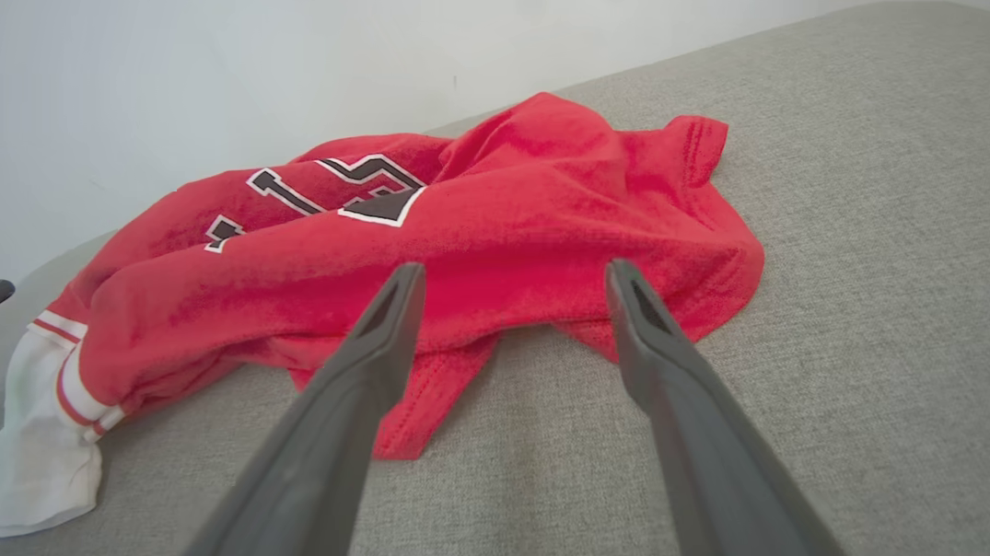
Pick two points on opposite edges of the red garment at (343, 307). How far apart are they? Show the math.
Actual size ≈ 32.2 cm
Edges: (57, 392), (721, 197)
Size in pixels = √((721 − 57)² + (392 − 197)²) = 692 px
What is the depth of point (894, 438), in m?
0.134
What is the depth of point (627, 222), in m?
0.181
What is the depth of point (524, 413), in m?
0.174
